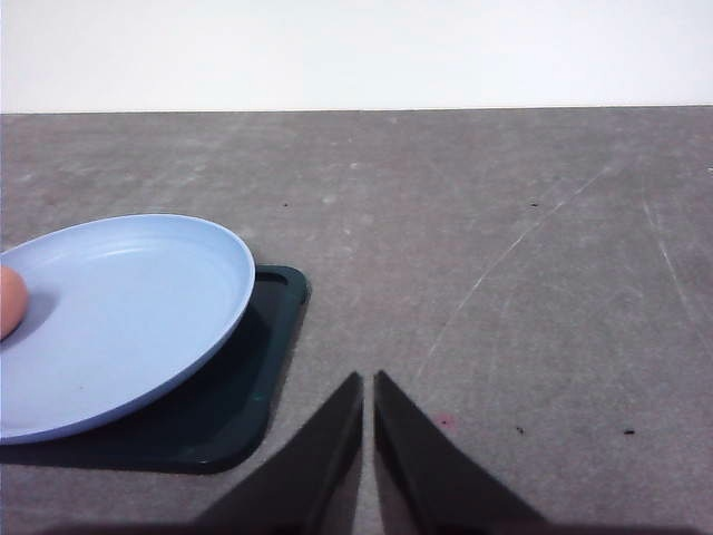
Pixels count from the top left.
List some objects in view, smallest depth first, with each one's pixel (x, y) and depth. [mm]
black tray: [213, 421], 253 mm
orange round object: [13, 292], 303 mm
light blue plate: [121, 311], 324 mm

